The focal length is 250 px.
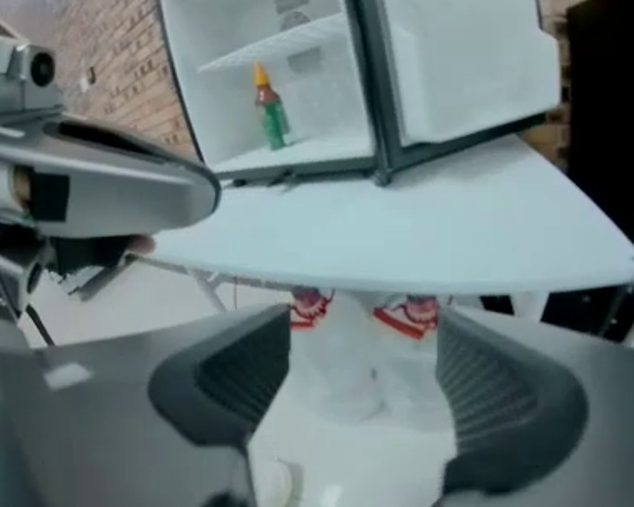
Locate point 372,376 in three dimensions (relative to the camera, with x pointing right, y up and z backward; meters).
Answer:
(0.136, -0.327, -0.647)

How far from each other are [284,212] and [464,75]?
335 mm

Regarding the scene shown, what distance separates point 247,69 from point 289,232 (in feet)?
1.67

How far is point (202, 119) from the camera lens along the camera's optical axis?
48.0cm

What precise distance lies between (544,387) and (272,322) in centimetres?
8.1

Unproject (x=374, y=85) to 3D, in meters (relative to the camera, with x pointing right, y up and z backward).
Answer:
(0.066, 0.200, -0.251)

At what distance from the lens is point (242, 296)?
4.740ft

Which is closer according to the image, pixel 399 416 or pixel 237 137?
pixel 237 137

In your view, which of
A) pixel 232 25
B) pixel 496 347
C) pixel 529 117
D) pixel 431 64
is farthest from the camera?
pixel 232 25

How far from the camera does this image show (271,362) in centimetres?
9.5

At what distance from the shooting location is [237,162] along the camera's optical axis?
0.52 metres

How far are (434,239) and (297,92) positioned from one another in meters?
0.51

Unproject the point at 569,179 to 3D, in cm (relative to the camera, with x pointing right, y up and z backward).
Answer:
(72.8, 17.3, -48.6)

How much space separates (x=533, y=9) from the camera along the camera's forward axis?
7.77 inches

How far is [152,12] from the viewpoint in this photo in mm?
686

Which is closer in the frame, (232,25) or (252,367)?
(252,367)

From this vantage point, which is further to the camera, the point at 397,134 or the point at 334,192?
the point at 334,192

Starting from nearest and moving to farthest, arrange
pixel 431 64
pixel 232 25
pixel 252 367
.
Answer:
pixel 252 367 < pixel 431 64 < pixel 232 25

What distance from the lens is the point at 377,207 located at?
1.041 ft

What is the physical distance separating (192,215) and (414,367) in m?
0.47

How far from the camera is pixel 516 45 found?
23.5 centimetres

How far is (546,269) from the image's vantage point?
159 millimetres

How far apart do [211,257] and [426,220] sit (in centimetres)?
28.0
